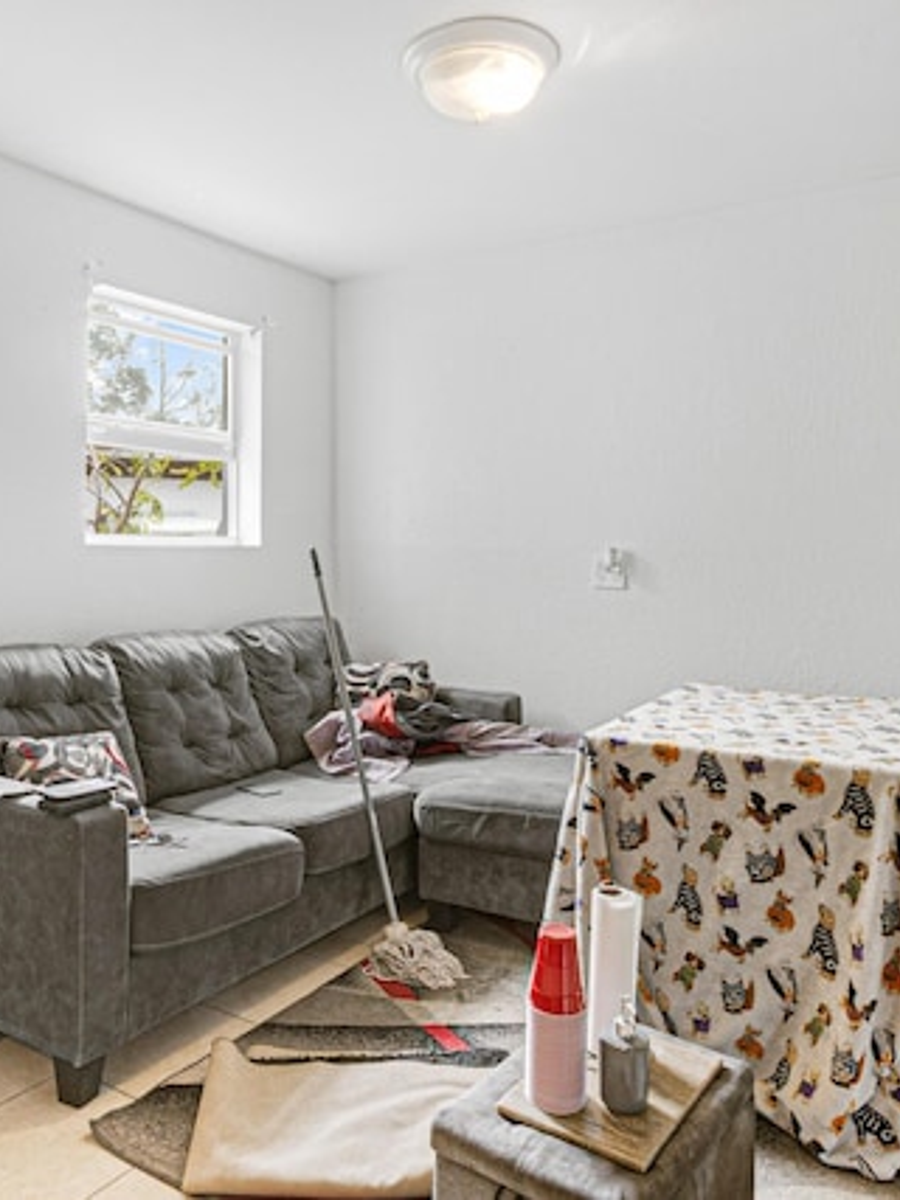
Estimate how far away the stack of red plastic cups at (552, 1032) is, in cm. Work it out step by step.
Edges: (556, 922), (556, 1117)
Actual size ~ 26.5 cm
Size in pixels = 1117 - 922 = 195 px
Focal length ~ 970 px
Depth = focal length * actual size / size in pixels = 970 * 26.5 / 195 = 131.8 cm
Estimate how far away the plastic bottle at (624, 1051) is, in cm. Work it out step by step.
Edges: (624, 999), (624, 1117)
Actual size ~ 15.8 cm
Size in pixels = 1117 - 999 = 118 px
Depth = focal length * actual size / size in pixels = 970 * 15.8 / 118 = 129.9 cm
